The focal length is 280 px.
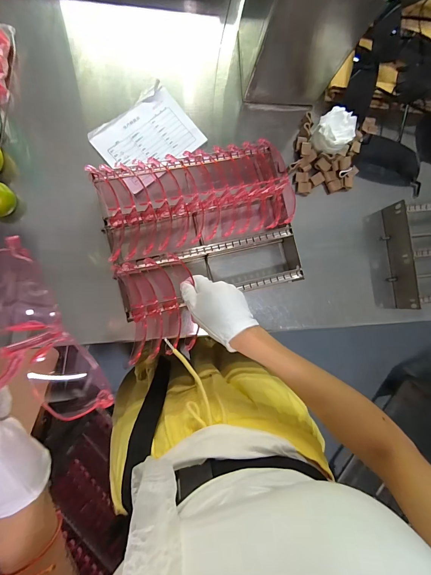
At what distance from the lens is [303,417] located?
411 mm

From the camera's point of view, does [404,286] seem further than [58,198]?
No

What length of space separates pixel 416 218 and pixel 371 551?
2.294 feet

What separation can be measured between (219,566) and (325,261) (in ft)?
2.23

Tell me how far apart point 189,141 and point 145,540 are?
0.56 metres

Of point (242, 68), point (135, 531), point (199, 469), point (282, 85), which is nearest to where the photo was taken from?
point (135, 531)

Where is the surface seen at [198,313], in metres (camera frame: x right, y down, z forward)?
(-0.023, 0.035, 0.377)

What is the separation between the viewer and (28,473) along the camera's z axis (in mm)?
203

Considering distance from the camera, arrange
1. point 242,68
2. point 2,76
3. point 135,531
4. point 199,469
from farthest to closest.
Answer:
point 242,68 > point 2,76 > point 199,469 > point 135,531

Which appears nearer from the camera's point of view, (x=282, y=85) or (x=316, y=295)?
(x=316, y=295)

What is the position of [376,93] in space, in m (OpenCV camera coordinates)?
(0.330, -0.398, 0.569)

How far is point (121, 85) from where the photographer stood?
0.52m

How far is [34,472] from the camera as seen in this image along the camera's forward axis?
0.21 meters

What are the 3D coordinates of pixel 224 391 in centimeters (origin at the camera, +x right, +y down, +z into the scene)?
(1.3, 15.6, 41.6)

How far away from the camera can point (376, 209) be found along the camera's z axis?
2.014 feet

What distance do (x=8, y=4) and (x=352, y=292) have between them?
91.5 cm

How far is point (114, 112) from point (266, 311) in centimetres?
47.4

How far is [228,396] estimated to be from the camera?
1.326ft

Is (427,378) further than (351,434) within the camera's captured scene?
Yes

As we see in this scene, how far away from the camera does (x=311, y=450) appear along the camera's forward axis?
364 millimetres

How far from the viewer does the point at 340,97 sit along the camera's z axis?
0.57m

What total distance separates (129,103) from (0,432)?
55.5 cm

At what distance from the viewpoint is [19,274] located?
58.6 centimetres
